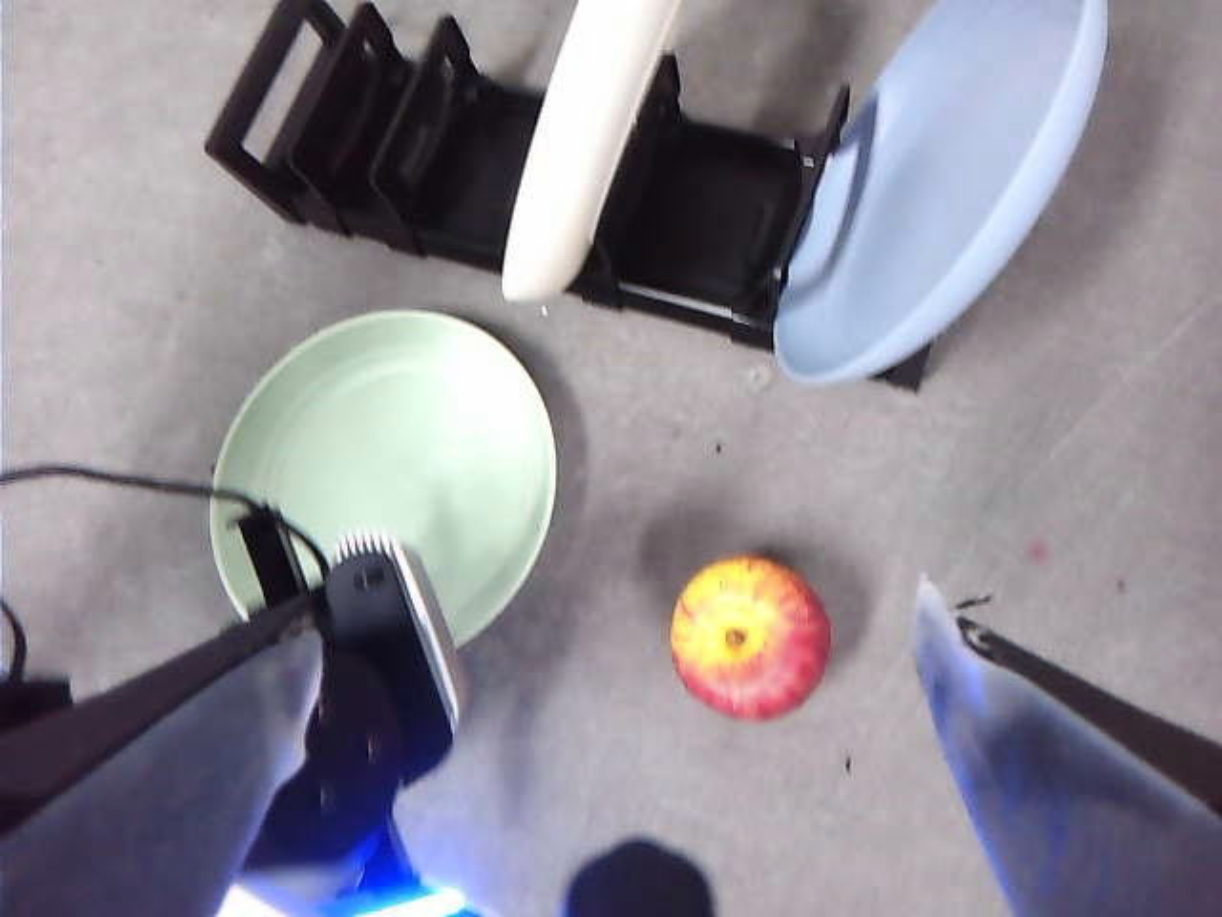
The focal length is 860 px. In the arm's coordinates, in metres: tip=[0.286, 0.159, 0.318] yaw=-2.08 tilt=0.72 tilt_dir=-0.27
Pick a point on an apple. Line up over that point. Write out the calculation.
Apple: pixel (753, 637)
Going straight down, the gripper lands at: (745, 707)
Error right in the image ≈ 0.009 m
Error up in the image ≈ 0.025 m
Image right, in the arm's axes = (cos(yaw), sin(yaw)) = (cos(-2.08), sin(-2.08)) = (-0.487, -0.873)
Image up, in the arm's axes = (-sin(yaw), cos(yaw)) = (0.873, -0.487)
Move = error right · image right + error up · image up = 0.009 · (-0.487, -0.873) + 0.025 · (0.873, -0.487) = (0.017, -0.020) m
Target = tip + move = (0.286, 0.159) + (0.017, -0.020) = (0.303, 0.139) m
Length of the move = √(0.017² + (-0.020)²) = 0.026 m
Already lined up (within 0.02 m)? 0.026 ≥ 0.02, so no
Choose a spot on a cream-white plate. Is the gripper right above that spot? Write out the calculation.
Cream-white plate: pixel (583, 132)
Going straight down, the gripper lands at: (745, 707)
Error right in the image ≈ -0.041 m
Error up in the image ≈ 0.195 m
Image right, in the arm's axes = (cos(yaw), sin(yaw)) = (cos(-2.08), sin(-2.08)) = (-0.487, -0.873)
Image up, in the arm's axes = (-sin(yaw), cos(yaw)) = (0.873, -0.487)
Move = error right · image right + error up · image up = -0.041 · (-0.487, -0.873) + 0.195 · (0.873, -0.487) = (0.190, -0.059) m
Target = tip + move = (0.286, 0.159) + (0.190, -0.059) = (0.476, 0.100) m
Length of the move = √(0.190² + (-0.059)²) = 0.199 m
Lined up (within 0.02 m)? 0.199 ≥ 0.02, so no
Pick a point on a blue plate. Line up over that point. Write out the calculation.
Blue plate: pixel (957, 182)
Going straight down, the gripper lands at: (745, 707)
Error right in the image ≈ 0.099 m
Error up in the image ≈ 0.198 m
Image right, in the arm's axes = (cos(yaw), sin(yaw)) = (cos(-2.08), sin(-2.08)) = (-0.487, -0.873)
Image up, in the arm's axes = (-sin(yaw), cos(yaw)) = (0.873, -0.487)
Move = error right · image right + error up · image up = 0.099 · (-0.487, -0.873) + 0.198 · (0.873, -0.487) = (0.125, -0.183) m
Target = tip + move = (0.286, 0.159) + (0.125, -0.183) = (0.411, -0.024) m
Length of the move = √(0.125² + (-0.183)²) = 0.222 m
Already lined up (within 0.02 m)? 0.222 ≥ 0.02, so no
